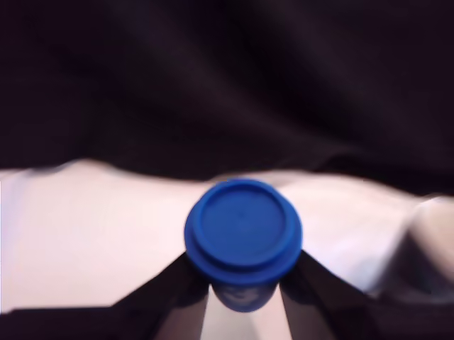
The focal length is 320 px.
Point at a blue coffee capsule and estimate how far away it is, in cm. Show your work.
Location: (243, 233)
Endpoints: (208, 278), (282, 195)
Apparent size = √((282 − 208)² + (278 − 195)²) = 111 px
Real size ≈ 3.1 cm
Depth = focal length × real size ÷ apparent size = 320 × 3.1 ÷ 111 = 8.9 cm
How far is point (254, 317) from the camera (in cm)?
18.6
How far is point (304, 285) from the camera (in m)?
0.090
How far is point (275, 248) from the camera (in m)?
0.080
